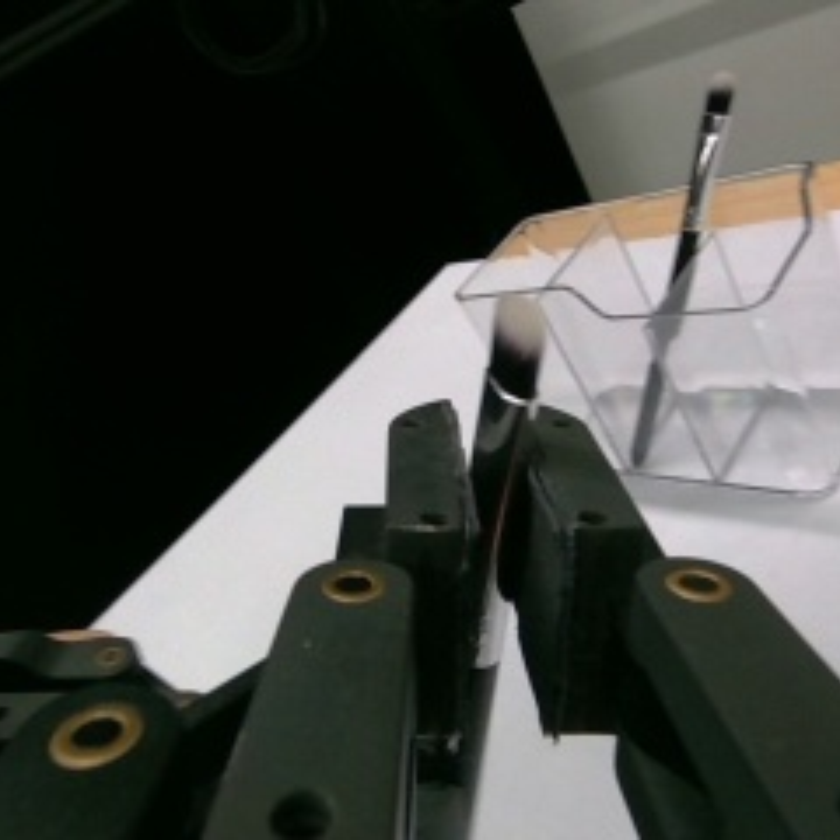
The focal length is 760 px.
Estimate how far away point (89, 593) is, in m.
1.097
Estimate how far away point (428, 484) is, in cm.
8.9
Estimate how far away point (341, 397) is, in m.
0.560
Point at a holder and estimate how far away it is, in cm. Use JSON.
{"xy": [768, 404], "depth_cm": 25.4}
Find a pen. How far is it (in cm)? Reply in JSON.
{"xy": [722, 85], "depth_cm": 25.7}
